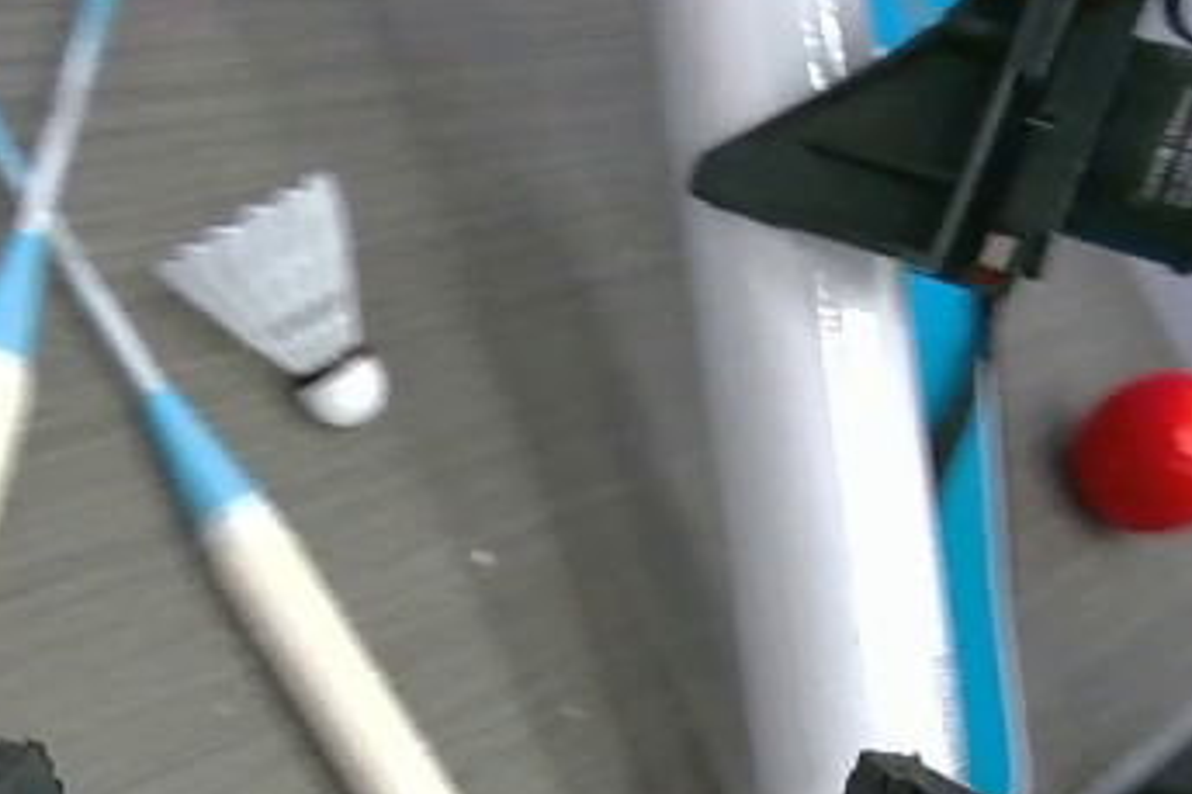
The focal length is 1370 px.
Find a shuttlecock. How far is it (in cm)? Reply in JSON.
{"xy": [268, 275], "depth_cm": 42.7}
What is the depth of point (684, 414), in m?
0.554
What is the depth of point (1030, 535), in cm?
64.2
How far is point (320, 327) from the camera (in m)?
0.442
